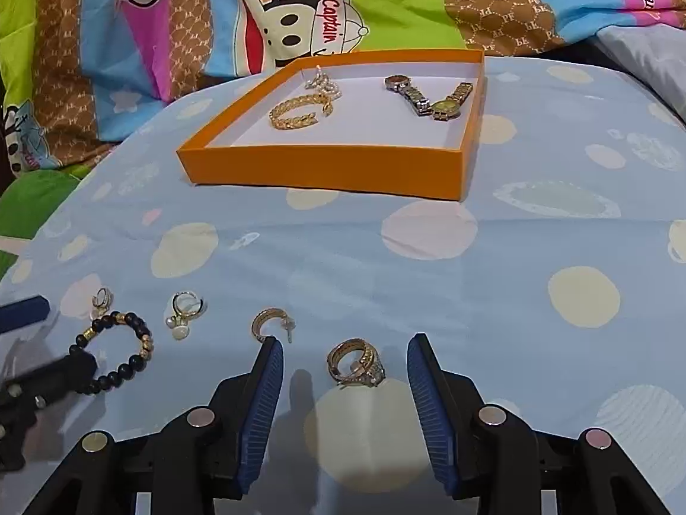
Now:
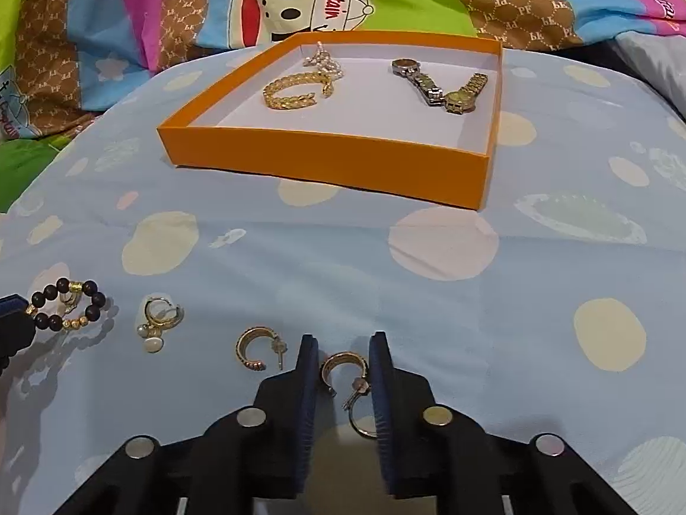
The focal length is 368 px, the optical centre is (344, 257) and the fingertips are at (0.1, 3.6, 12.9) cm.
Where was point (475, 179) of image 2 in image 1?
[454, 173]
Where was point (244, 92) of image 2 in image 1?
[253, 116]
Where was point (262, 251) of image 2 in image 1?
[273, 249]
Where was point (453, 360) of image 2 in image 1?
[439, 325]
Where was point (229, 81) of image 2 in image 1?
[238, 106]
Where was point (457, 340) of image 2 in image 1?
[440, 308]
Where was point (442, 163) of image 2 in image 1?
[425, 162]
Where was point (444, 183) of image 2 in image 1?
[428, 180]
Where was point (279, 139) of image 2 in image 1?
[285, 153]
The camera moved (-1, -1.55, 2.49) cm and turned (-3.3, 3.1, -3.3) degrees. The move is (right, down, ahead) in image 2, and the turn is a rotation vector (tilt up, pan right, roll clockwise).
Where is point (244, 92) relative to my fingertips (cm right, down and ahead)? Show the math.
Match in image 1: (253, 116)
Lens distortion: too large to triangulate
Depth by eye ≈ 28.6 cm
Right of the camera ≈ -8.6 cm
Down from the camera ≈ -14.1 cm
From the fingertips = (right, down, depth) - fingertips = (-8.6, -14.1, 28.6) - (0.1, 3.6, 12.9) = (-8.7, -17.7, 15.7) cm
If I closed now, would that point be between the fingertips? no
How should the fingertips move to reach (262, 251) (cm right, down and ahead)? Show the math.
Match in image 1: (273, 249)
Lens distortion: small
Without the rotation = (273, 249) rotated by (3.3, -3.1, 3.3) degrees = (253, 223)
Shift in y = 223 - 251 = -28 px
Pixels from centre = 223 - 257 = -34 px
Depth = (focal length · move down - pixels from centre · move ahead) / shift = (368 · (-1.55) - (-34) · 2.49) / (-28) = (-570.4 - (-84.66)) / (-28) = -485.74 / (-28) = 17.3 cm
Right of the camera = (x - centre x) · depth / focal length = (262 - 344) · 17.3 / 368 = -3.9 cm
Down from the camera = (y - centre y) · depth / focal length = (251 - 257) · 17.3 / 368 = -0.3 cm
From the fingertips = (right, down, depth) - fingertips = (-3.9, -0.3, 17.3) - (0.1, 3.6, 12.9) = (-4.0, -3.9, 4.4) cm
If I closed now, would that point be between the fingertips? no
